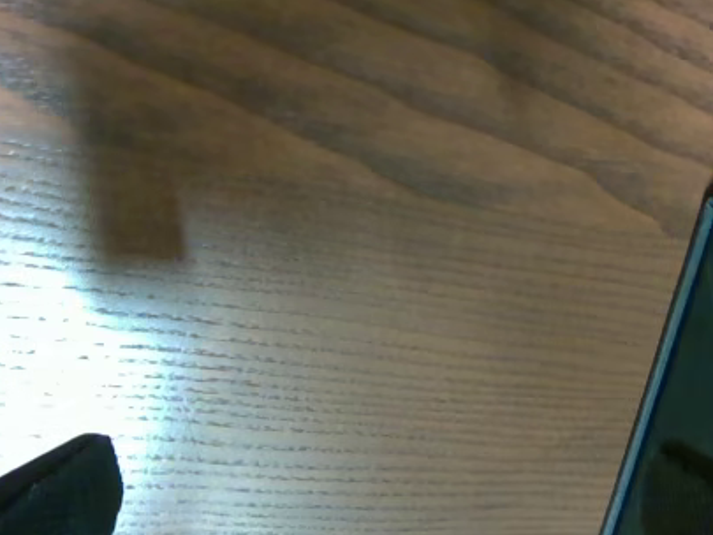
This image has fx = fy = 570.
The camera is separated from the surface at (57, 502) by 3.2 in.
In the comparison between the surface at (0, 168) and the surface at (439, 389), the closer to the camera is the surface at (0, 168).
The estimated distance from the surface at (0, 168) to the surface at (439, 389) is 4.9 in.
The depth of the surface at (587, 88) exceeds that of the surface at (203, 108) by 0.8 in.
Comparing how far the surface at (220, 410) and the surface at (178, 106) are from the camera, the farther is the surface at (220, 410).
A straight line from the surface at (203, 108) to the surface at (178, 106) would be 0.2 in long.
